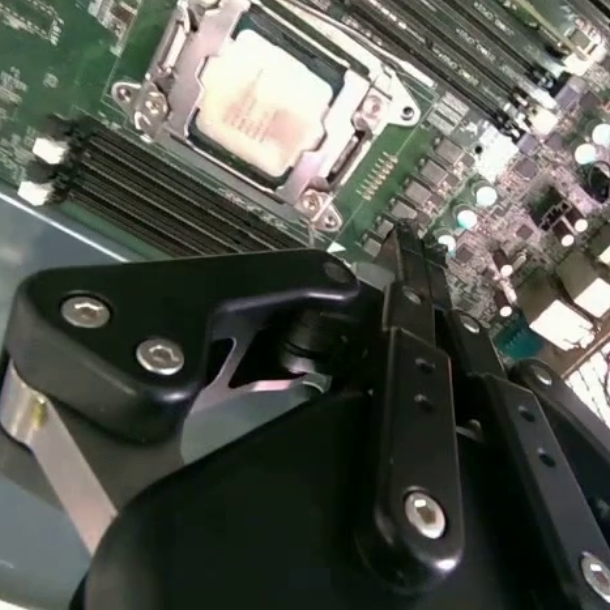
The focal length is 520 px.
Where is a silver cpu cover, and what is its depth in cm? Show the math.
Pixel: (220, 84)
Edges: (167, 27), (355, 165)
Size in the image = √((355 - 167)² + (165 - 27)²) = 233 px
Physical size ≈ 8.3 cm
Distance = focal length × physical size / size in the image = 520 × 8.3 / 233 = 18.5 cm
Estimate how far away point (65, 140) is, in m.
0.193
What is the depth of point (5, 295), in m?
0.181
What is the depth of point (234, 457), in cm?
6.6
